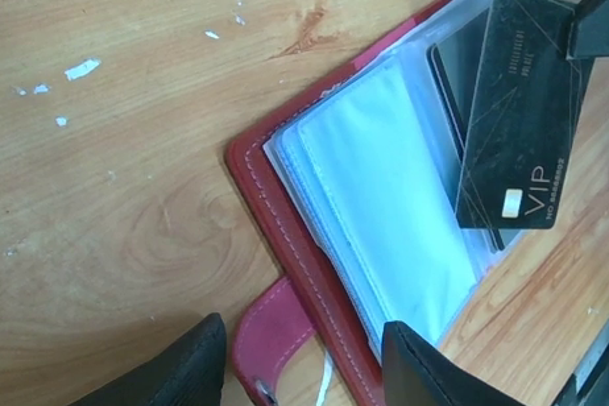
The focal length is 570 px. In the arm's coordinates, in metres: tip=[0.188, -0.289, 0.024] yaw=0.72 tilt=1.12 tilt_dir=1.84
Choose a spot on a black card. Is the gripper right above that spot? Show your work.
Black card: pixel (530, 90)
Going straight down, the gripper lands at: (264, 329)
Error right in the image ~ 0.097 m
Error up in the image ~ 0.086 m
Image right, in the arm's axes = (cos(yaw), sin(yaw)) = (cos(0.72), sin(0.72)) = (0.752, 0.659)
Image up, in the arm's axes = (-sin(yaw), cos(yaw)) = (-0.659, 0.752)
Move = error right * image right + error up * image up = 0.097 * (0.752, 0.659) + 0.086 * (-0.659, 0.752) = (0.016, 0.129) m
New position = tip + move = (0.188, -0.289) + (0.016, 0.129) = (0.204, -0.160) m
Distance to move = sqrt(0.016**2 + 0.129**2) = 0.130 m
Lined up (within 0.02 m)? 0.130 >= 0.02, so no
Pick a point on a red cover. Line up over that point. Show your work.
Red cover: pixel (317, 285)
Going straight down, the gripper lands at: (264, 329)
Error right in the image ~ 0.017 m
Error up in the image ~ 0.013 m
Image right, in the arm's axes = (cos(yaw), sin(yaw)) = (cos(0.72), sin(0.72)) = (0.752, 0.659)
Image up, in the arm's axes = (-sin(yaw), cos(yaw)) = (-0.659, 0.752)
Move = error right * image right + error up * image up = 0.017 * (0.752, 0.659) + 0.013 * (-0.659, 0.752) = (0.004, 0.021) m
New position = tip + move = (0.188, -0.289) + (0.004, 0.021) = (0.192, -0.268) m
Distance to move = sqrt(0.004**2 + 0.021**2) = 0.021 m
Lined up to begin with (within 0.02 m)? 0.021 >= 0.02, so no
